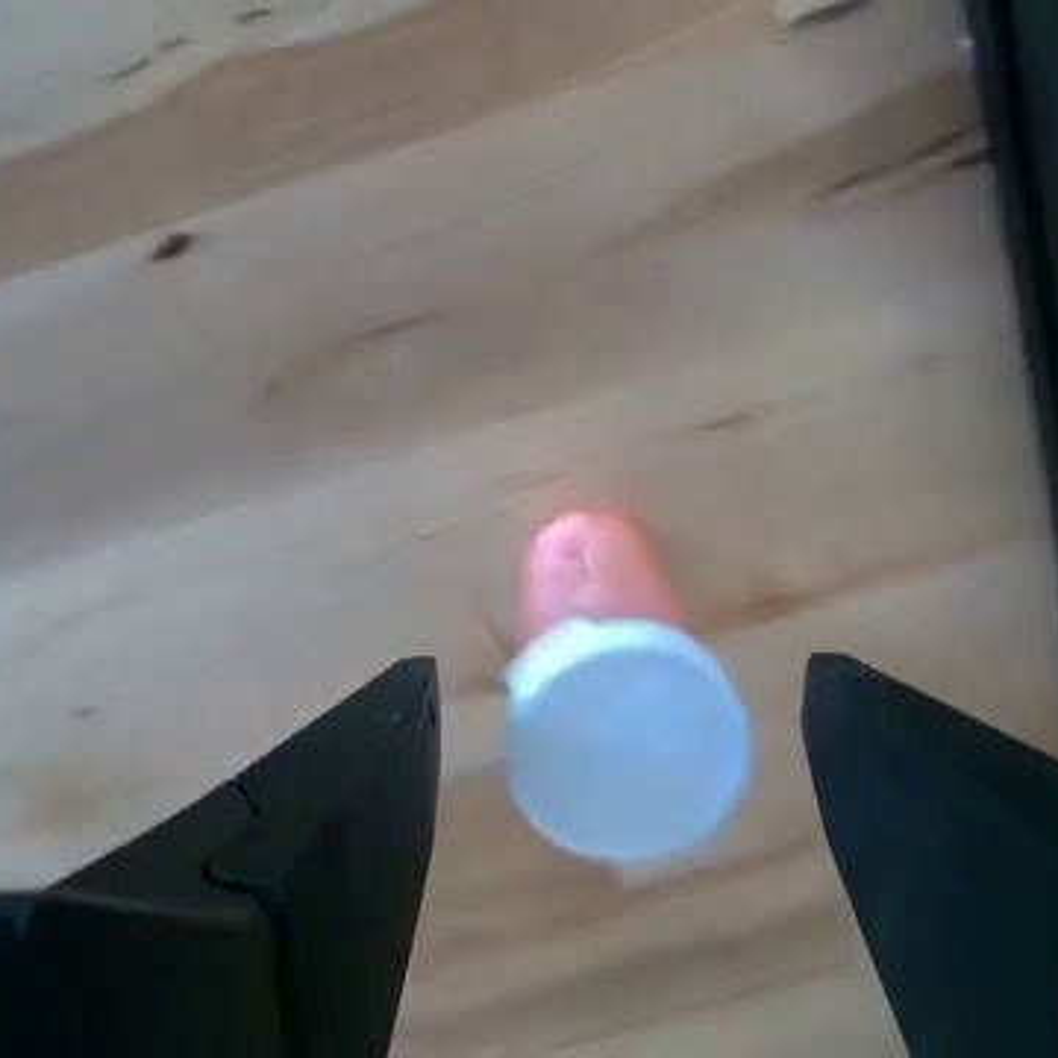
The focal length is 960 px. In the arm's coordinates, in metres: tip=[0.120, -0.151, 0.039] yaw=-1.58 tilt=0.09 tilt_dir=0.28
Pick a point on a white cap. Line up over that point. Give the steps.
White cap: at (630, 724)
Spot straight below the gripper: (639, 694)
Offset right in the picture ≈ -0.001 m
Offset up in the picture ≈ 0.001 m
Picture right, in the arm's axes = (cos(yaw), sin(yaw)) = (cos(-1.58), sin(-1.58)) = (-0.009, -1.000)
Picture up, in the arm's axes = (-sin(yaw), cos(yaw)) = (1.000, -0.009)
Move = offset right * picture right + offset up * picture up = -0.001 * (-0.009, -1.000) + 0.001 * (1.000, -0.009) = (0.001, 0.001) m
New position = tip + move = (0.120, -0.151) + (0.001, 0.001) = (0.121, -0.150) m
Length of the move = sqrt(0.001^2 + 0.001^2) = 0.001 m
Lined up already (within 0.02 m)? 0.001 < 0.02, so yes
